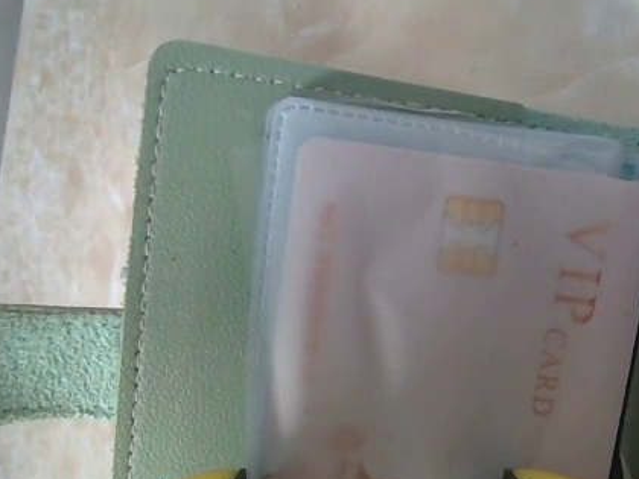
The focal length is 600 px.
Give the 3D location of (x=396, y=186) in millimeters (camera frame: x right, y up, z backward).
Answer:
(11, 7, -84)

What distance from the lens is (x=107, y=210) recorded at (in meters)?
0.297

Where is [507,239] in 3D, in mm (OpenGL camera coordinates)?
(27, 0, -83)

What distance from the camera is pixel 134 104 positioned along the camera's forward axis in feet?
0.919

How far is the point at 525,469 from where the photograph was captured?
8.5 cm

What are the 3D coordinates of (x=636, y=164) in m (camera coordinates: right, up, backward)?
(0.052, 0.012, -0.093)

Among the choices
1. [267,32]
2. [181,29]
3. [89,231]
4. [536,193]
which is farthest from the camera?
[89,231]

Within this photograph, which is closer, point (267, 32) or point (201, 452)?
point (201, 452)

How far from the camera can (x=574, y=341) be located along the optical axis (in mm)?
84

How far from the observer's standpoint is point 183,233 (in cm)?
10.4

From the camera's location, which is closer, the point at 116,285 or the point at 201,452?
the point at 201,452

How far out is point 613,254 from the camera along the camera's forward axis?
0.273ft

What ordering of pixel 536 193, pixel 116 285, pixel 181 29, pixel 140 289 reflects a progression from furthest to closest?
pixel 116 285
pixel 181 29
pixel 140 289
pixel 536 193

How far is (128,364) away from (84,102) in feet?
0.854

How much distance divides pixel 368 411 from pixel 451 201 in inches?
1.29

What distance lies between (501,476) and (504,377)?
0.62 inches

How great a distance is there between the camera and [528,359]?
0.085 m

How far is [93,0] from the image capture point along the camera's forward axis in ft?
1.082

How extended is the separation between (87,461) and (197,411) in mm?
230

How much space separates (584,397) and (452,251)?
1.19 inches

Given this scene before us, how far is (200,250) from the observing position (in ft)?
0.342

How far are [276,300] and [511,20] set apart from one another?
0.082 m
